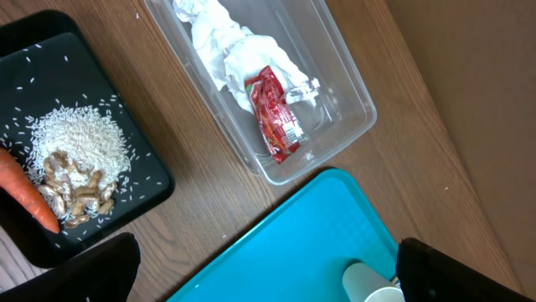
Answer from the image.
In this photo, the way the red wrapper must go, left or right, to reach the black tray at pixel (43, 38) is left.
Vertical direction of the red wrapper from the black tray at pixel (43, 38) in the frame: down
